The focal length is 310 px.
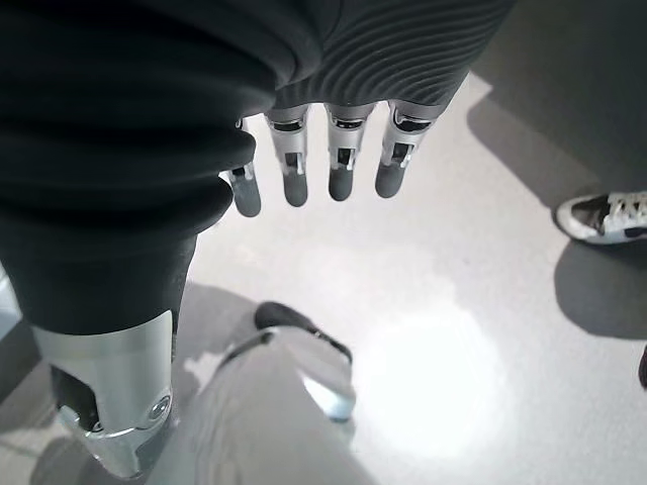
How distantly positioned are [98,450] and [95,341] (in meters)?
0.040

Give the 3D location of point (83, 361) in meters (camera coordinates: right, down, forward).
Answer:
(-0.048, 0.024, 0.064)

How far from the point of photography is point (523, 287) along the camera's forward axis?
610 millimetres

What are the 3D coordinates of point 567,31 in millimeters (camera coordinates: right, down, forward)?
(582, -500, 717)

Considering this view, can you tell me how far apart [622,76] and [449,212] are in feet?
1.751

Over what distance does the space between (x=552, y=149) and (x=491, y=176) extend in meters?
0.150

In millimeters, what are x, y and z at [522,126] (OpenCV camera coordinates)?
(442, -258, 674)

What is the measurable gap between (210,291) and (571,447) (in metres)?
0.727

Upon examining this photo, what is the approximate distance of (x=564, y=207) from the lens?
2.044 feet

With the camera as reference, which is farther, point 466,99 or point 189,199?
point 466,99

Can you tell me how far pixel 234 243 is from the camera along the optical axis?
63.3cm

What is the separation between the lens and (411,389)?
1.902 feet

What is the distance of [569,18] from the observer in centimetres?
72.3

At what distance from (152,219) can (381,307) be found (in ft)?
1.918

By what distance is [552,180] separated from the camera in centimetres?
65.0

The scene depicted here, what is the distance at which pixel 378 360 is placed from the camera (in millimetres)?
589

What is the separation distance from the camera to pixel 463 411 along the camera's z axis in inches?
22.51

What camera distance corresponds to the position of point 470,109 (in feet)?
2.240

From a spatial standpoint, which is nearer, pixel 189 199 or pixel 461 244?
pixel 189 199

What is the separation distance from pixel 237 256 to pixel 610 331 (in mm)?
738

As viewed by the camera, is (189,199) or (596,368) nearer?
(189,199)
